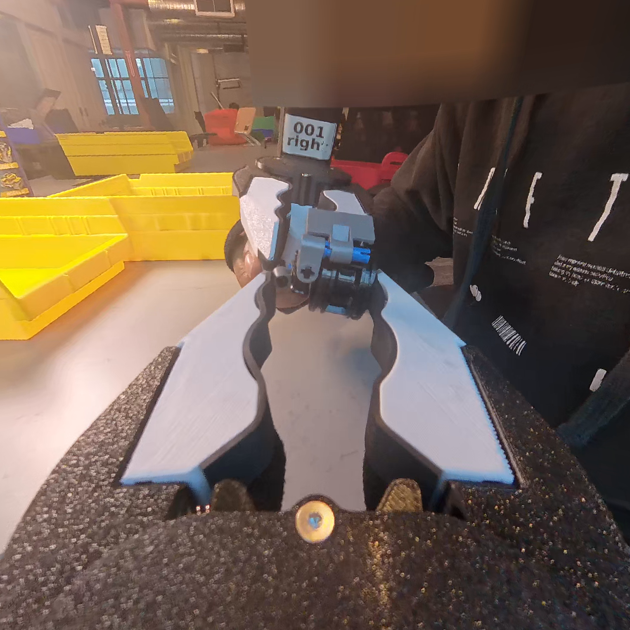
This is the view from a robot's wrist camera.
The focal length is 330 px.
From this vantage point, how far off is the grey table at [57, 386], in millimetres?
It's about 290 millimetres away.

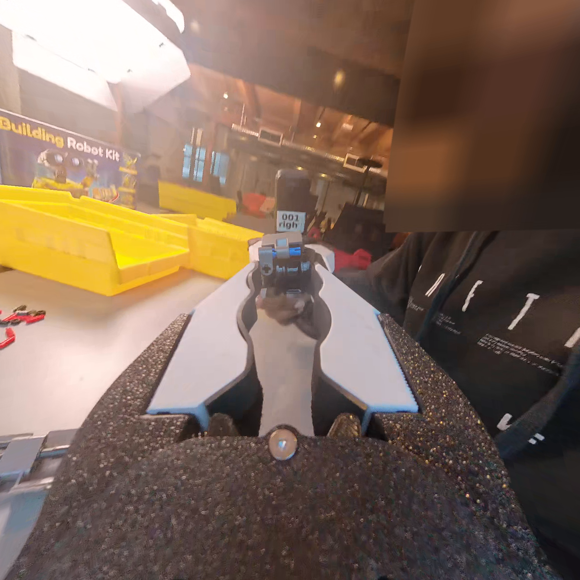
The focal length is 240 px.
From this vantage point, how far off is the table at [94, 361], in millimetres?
It's about 245 millimetres away.

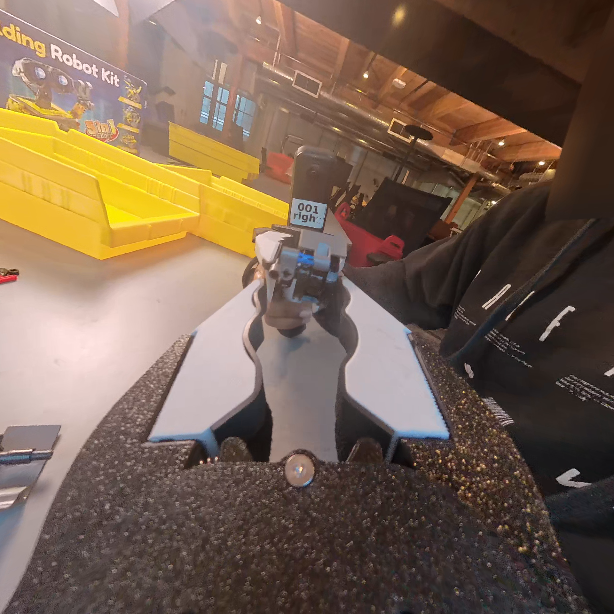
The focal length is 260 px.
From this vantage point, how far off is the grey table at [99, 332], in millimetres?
It's about 233 millimetres away.

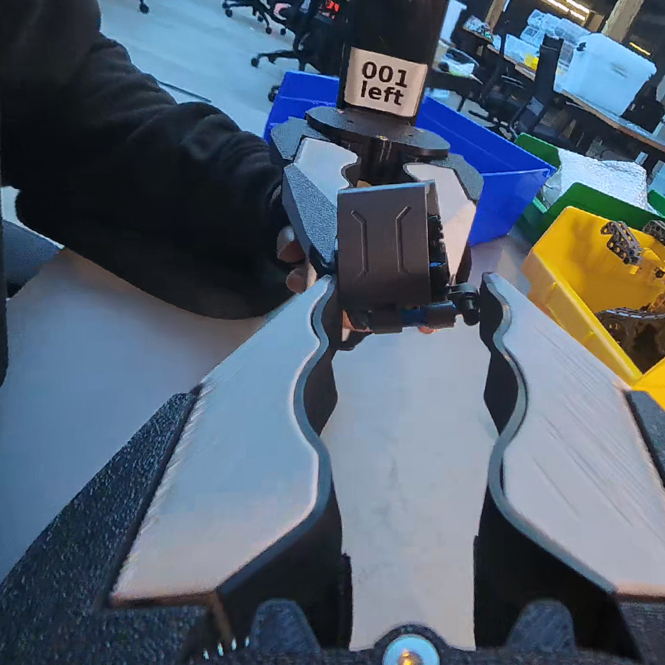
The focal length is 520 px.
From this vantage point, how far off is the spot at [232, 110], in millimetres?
It's about 2893 millimetres away.

